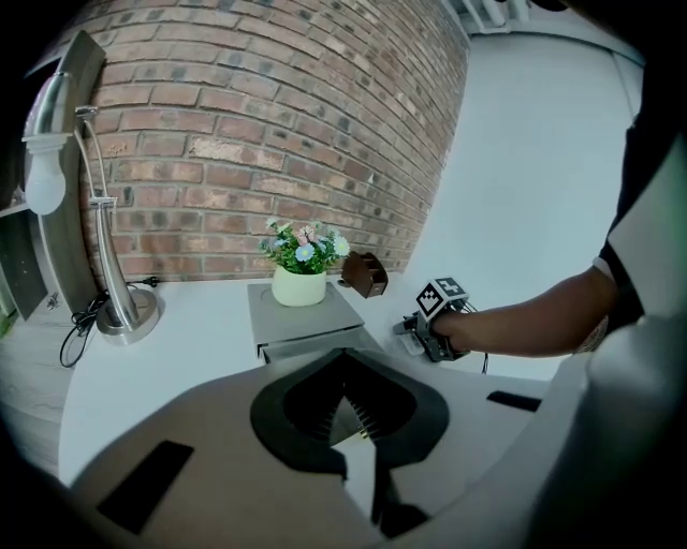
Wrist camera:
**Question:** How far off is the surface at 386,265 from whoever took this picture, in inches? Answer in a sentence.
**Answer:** From the viewpoint of this photo, the surface at 386,265 is 34.1 in away.

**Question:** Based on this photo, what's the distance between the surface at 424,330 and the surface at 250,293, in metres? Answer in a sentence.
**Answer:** distance from the surface at 424,330 to the surface at 250,293 is roughly 0.384 m

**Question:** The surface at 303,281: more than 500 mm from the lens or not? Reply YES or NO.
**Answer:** NO

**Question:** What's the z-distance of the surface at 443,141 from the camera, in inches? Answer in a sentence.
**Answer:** Measured from the camera, the surface at 443,141 is 25.5 in away.

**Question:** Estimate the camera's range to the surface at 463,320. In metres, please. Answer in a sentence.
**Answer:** The surface at 463,320 appears at a camera distance of 0.242 m.

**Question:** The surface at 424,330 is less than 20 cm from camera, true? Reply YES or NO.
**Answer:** NO

